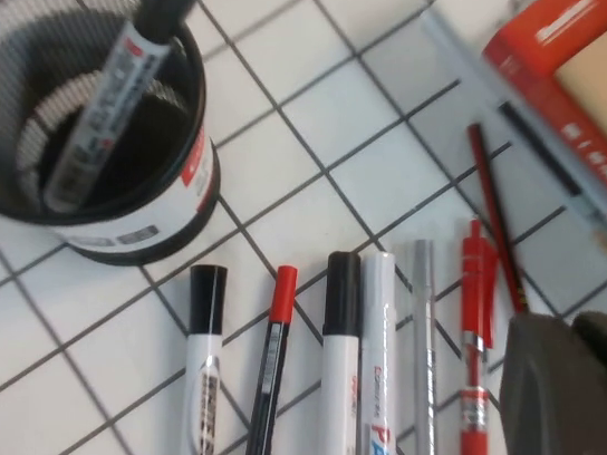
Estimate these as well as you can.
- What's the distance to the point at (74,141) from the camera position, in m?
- 0.258 metres
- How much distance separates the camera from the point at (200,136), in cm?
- 24.8 centimetres
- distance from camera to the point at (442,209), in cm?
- 32.0 centimetres
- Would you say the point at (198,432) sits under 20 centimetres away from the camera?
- no
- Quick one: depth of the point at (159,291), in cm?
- 30.9 centimetres
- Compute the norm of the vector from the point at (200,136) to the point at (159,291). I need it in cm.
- 9.2 centimetres
